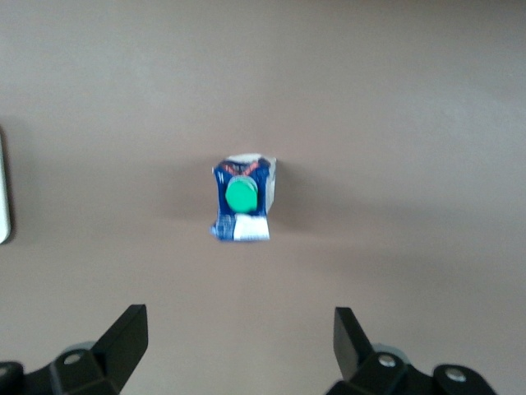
Q: Planning a pinch grasp on the green cap at 242,189: how wide is it? Tell me briefly.
A: Side to side, the width of the green cap at 242,189 is about 1.3 inches.
